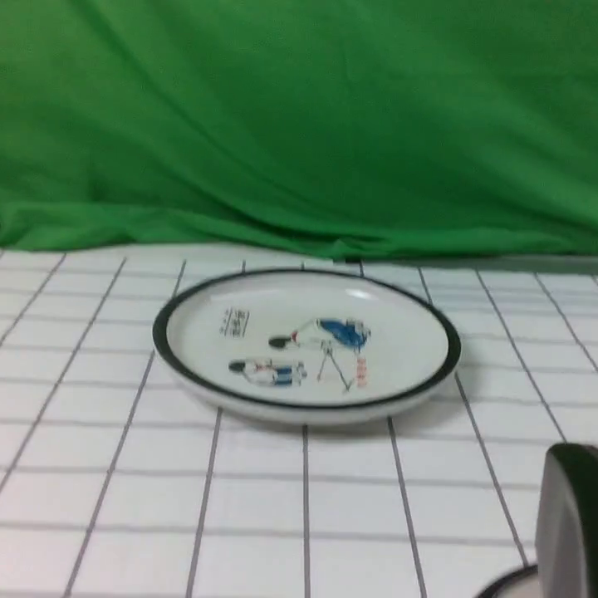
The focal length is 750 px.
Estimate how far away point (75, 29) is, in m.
0.591
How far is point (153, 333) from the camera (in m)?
0.447
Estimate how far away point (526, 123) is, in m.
0.628
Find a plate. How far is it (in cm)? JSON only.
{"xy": [314, 347], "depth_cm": 47.9}
